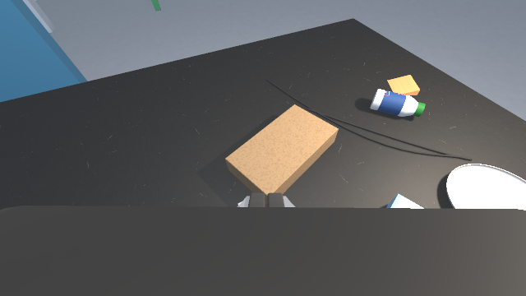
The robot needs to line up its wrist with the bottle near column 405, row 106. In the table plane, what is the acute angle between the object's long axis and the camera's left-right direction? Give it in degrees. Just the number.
27
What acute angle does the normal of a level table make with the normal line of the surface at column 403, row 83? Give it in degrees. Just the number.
18
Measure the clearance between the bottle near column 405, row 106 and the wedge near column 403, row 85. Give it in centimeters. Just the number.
4.5
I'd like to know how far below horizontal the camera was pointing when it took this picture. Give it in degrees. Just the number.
52
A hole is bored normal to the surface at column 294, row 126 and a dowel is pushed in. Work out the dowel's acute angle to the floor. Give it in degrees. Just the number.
90
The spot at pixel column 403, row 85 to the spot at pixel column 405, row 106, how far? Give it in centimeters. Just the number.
12.6
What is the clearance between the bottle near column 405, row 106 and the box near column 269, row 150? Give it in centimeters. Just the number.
12.9
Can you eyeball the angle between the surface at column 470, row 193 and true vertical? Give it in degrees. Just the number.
90
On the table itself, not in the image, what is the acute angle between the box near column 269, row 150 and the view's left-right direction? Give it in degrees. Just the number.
45
